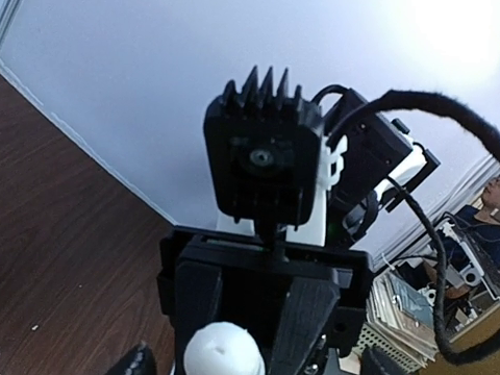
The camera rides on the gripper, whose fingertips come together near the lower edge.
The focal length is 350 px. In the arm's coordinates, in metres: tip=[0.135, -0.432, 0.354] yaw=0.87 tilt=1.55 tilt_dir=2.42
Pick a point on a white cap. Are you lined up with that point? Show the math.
White cap: at (225, 368)
Spot straight below the gripper: (251, 369)
Offset right in the image ≈ -0.014 m
Offset up in the image ≈ -0.009 m
Image right, in the arm's axes = (cos(yaw), sin(yaw)) = (cos(0.87), sin(0.87)) = (0.645, 0.764)
Image up, in the arm's axes = (-sin(yaw), cos(yaw)) = (-0.764, 0.645)
Move = offset right × image right + offset up × image up = -0.014 × (0.645, 0.764) + (-0.009) × (-0.764, 0.645) = (-0.002, -0.017) m
Goal = tip + move = (0.135, -0.432) + (-0.002, -0.017) = (0.133, -0.449) m
Distance to move = √((-0.002)² + (-0.017)²) = 0.017 m
Lined up (within 0.02 m)? 0.017 < 0.02, so yes
